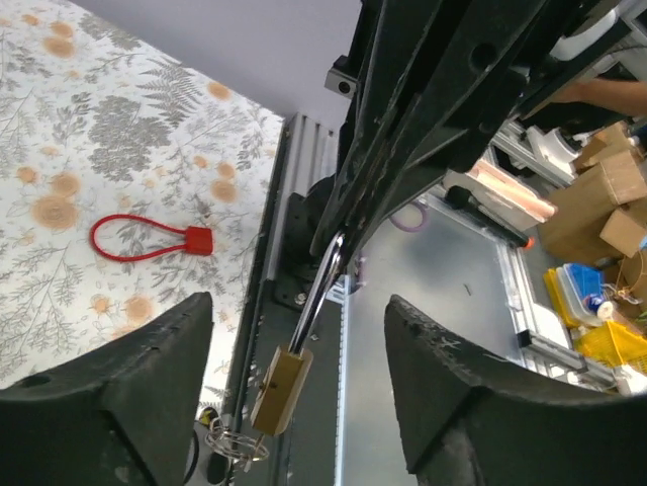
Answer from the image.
Input: Given point <485, 337> and point <325, 236>, return the one farther from the camera.
Output: Point <485, 337>
Input: I need the actual distance from point <402, 244> to point <50, 272>, not the on-screen one. In centimeters, please.
Output: Approx. 54.7 cm
Input: So how far away from us is point <139, 152> in this picture? In centimeters, please.
Output: Approx. 56.9 cm
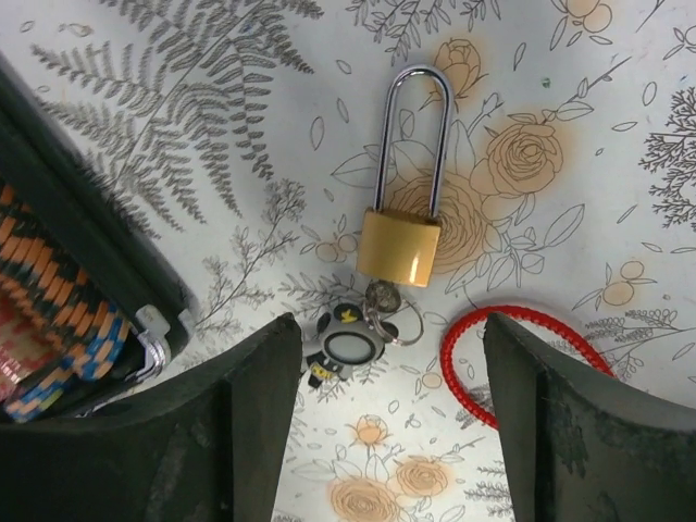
Input: Given point <526, 71> and point <499, 474>, return the one farther from the camera.
Output: Point <499, 474>
Input: I need the actual distance from point <407, 459> to point <668, 290>, not the on-screen one. In centimeters, please.
Output: Approx. 14.8 cm
Input: So how far away from us is point <407, 459> in this picture? In centimeters, please.
Output: Approx. 24.0 cm
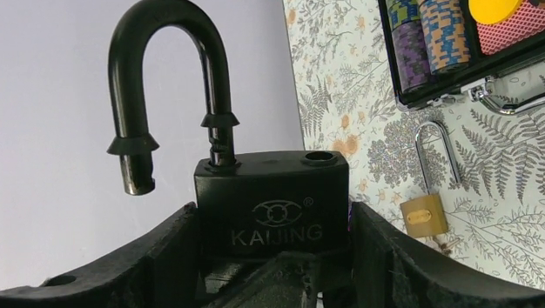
Input: Given point <233, 29> and point <419, 235>, return the one farther from the camera.
Output: Point <233, 29>
Input: I need the actual distance from point <259, 3> to point <162, 271>, not the on-screen one. In centimeters, please.
Output: Approx. 85.1 cm
Input: So how far away from us is point <68, 112> in this picture? In centimeters, please.
Output: Approx. 67.7 cm
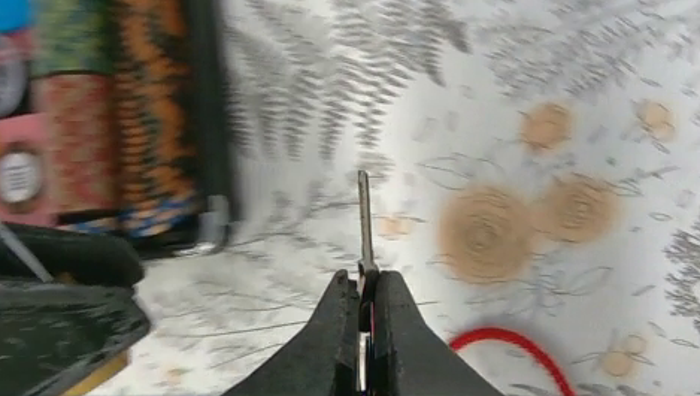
Input: Given point <578, 211> and point <115, 248>, return the one farther from the camera.
Output: Point <578, 211>
Input: I need the actual distance from point <585, 129> to point <251, 260>, not the on-screen one. In centimeters, please.
Output: Approx. 17.3 cm
Input: So how far away from us is point <520, 160> in this picture? In centimeters, please.
Output: Approx. 28.7 cm
